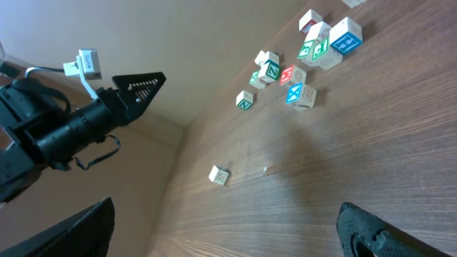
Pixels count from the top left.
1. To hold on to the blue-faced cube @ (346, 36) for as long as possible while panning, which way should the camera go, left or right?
Right
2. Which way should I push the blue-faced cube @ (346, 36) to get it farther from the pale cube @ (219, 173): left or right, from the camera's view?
Right
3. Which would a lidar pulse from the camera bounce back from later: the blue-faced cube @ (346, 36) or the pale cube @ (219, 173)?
The pale cube
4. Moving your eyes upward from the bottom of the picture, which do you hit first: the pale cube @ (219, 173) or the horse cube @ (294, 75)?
The pale cube
